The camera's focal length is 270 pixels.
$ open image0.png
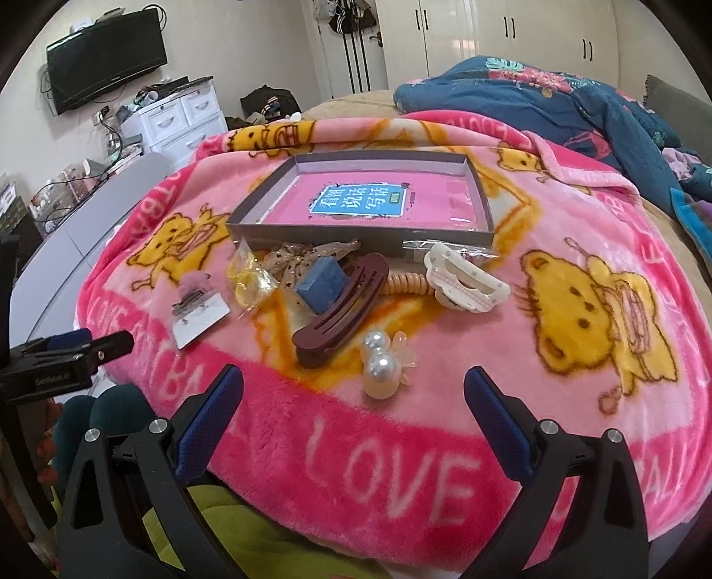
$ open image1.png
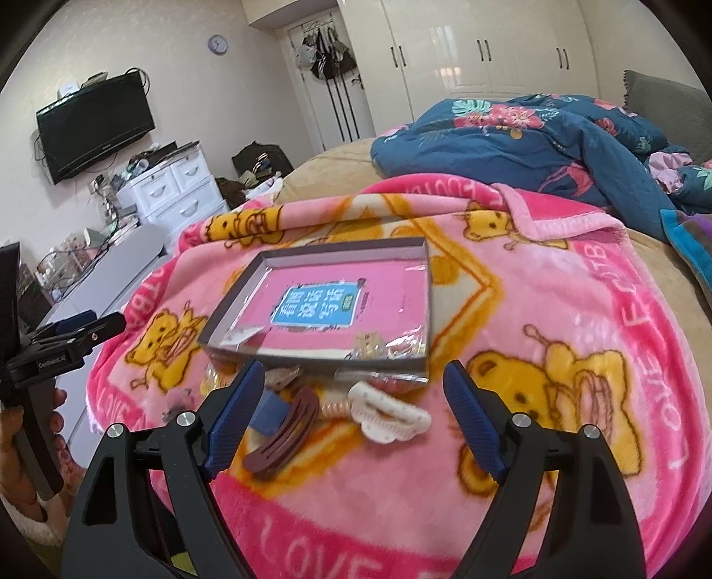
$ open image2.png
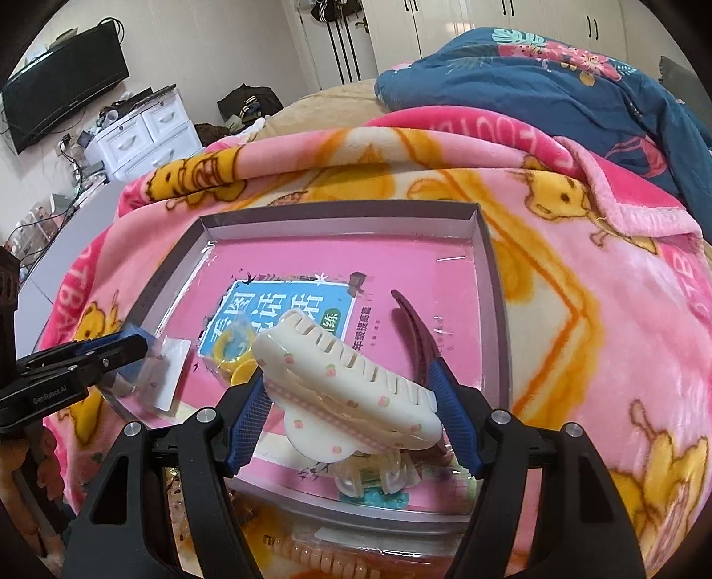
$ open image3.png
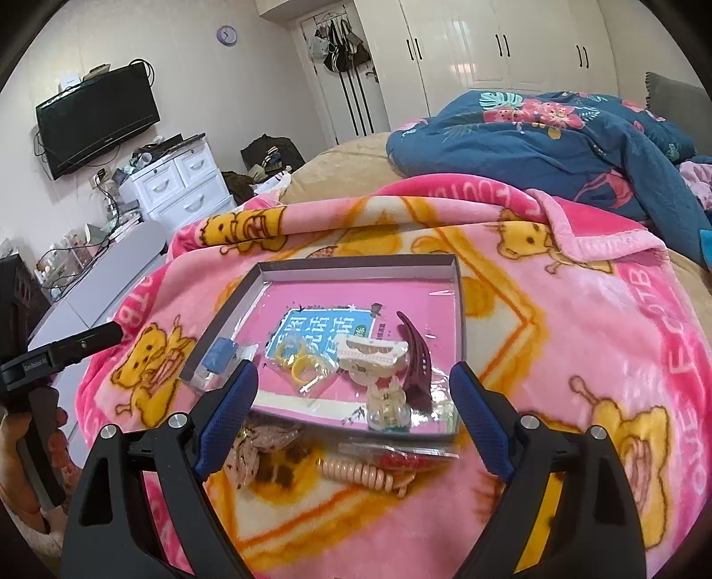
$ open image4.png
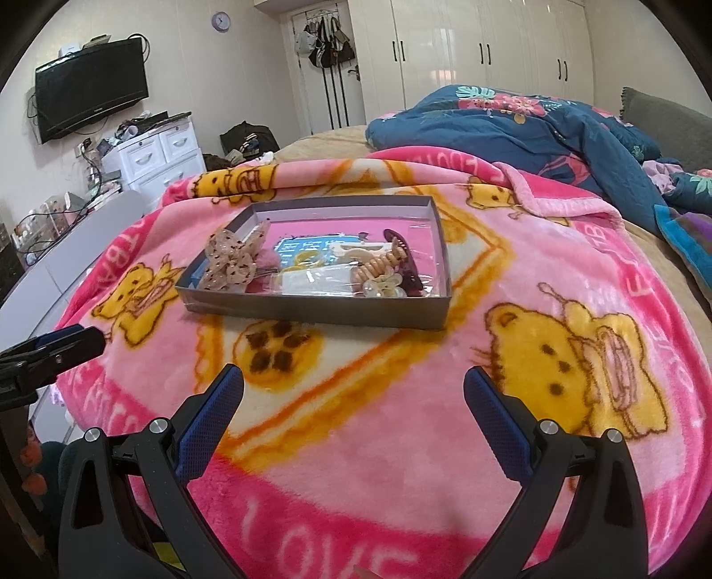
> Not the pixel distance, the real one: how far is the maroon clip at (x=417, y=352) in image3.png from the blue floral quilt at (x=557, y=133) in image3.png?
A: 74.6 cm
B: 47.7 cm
B
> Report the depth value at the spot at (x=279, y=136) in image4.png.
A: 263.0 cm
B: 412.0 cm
A
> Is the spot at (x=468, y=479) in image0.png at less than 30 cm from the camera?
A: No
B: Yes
B
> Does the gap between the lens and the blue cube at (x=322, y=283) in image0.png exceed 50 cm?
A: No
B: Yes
A
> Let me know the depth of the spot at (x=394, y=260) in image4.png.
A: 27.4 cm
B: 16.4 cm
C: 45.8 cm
A
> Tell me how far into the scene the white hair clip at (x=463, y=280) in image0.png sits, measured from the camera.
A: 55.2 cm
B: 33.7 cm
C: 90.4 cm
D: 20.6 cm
D
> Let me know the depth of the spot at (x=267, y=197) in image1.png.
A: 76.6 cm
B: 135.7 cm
A
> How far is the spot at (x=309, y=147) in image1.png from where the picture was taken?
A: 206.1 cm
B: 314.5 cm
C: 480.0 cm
B
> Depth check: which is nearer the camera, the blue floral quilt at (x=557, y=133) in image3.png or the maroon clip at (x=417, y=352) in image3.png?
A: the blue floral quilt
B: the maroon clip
B
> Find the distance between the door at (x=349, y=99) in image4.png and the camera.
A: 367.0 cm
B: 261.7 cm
B
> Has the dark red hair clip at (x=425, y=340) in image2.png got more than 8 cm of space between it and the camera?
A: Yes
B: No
A
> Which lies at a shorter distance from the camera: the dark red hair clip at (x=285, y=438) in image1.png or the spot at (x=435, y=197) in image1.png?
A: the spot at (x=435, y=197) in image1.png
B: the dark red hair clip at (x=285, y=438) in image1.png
B
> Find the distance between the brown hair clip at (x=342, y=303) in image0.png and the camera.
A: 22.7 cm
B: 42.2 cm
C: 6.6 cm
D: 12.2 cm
A
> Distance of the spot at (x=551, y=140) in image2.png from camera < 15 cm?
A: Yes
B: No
B
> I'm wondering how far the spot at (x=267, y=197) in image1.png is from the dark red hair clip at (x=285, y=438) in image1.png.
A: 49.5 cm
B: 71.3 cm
B
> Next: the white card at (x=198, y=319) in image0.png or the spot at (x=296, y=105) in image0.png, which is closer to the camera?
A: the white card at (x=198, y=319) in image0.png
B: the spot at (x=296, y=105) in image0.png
A
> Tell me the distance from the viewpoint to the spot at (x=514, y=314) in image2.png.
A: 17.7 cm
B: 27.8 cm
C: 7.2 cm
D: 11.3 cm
A
